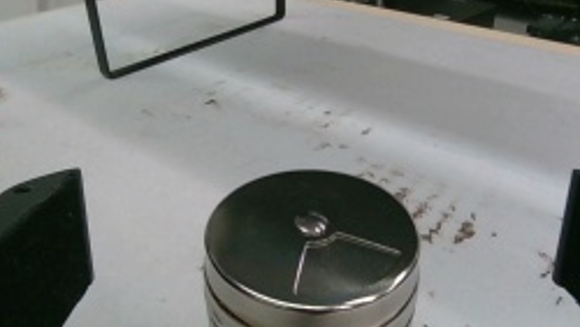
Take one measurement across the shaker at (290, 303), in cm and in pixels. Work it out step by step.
Real size ≈ 3.7 cm
Edges: (207, 303), (414, 303)
Size in the image = 414 − 207 = 207 px
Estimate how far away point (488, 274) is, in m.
0.19
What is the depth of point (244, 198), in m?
0.10
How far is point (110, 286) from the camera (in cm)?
19.1
